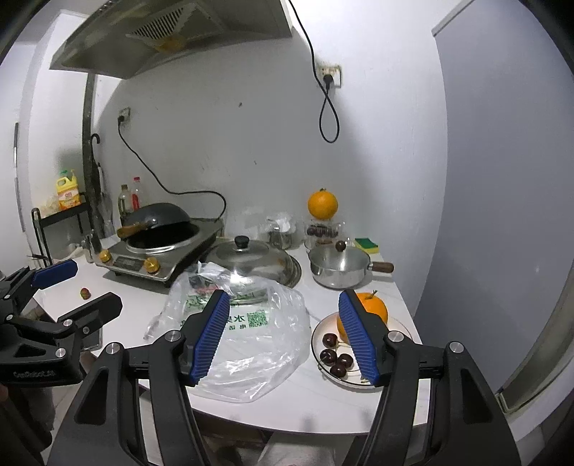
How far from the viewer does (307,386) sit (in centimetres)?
28.5

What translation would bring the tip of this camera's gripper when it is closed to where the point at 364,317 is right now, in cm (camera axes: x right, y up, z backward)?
(3.6, -0.1, 3.9)

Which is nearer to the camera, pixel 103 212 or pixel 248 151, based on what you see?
pixel 248 151

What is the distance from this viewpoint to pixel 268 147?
77.7cm

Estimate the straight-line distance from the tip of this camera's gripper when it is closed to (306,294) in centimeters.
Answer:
42.4

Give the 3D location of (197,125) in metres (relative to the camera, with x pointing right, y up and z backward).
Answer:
(-0.354, 0.454, -0.783)

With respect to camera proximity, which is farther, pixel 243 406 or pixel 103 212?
pixel 103 212

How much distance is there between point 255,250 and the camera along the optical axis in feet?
2.024

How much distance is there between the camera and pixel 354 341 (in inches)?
3.59

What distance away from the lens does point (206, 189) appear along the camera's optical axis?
0.869 metres

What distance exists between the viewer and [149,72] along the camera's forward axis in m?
0.713

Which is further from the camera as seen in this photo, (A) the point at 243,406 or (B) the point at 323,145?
(B) the point at 323,145

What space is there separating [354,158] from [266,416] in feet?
2.575

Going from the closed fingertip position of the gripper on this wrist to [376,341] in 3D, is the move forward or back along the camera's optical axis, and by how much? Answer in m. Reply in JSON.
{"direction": "back", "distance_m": 0.054}

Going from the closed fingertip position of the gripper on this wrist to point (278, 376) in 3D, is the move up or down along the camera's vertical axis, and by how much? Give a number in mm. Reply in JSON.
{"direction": "down", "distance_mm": 187}

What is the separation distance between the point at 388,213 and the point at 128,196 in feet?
3.723

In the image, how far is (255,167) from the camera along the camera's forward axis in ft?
2.655

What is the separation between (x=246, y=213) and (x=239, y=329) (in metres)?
0.544

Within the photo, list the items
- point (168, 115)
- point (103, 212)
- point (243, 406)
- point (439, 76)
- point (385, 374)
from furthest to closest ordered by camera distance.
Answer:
point (103, 212), point (168, 115), point (439, 76), point (243, 406), point (385, 374)

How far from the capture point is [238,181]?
0.838 m

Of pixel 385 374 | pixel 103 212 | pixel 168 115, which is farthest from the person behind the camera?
pixel 103 212

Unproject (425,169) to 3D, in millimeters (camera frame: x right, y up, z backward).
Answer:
(545, 256, -695)

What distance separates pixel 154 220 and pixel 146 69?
81.1 cm

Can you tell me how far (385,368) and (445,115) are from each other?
96.0 centimetres

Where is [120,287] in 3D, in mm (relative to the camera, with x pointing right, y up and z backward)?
(-486, -154, -512)

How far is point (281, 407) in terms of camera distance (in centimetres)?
24.9

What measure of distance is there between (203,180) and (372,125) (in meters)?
0.700
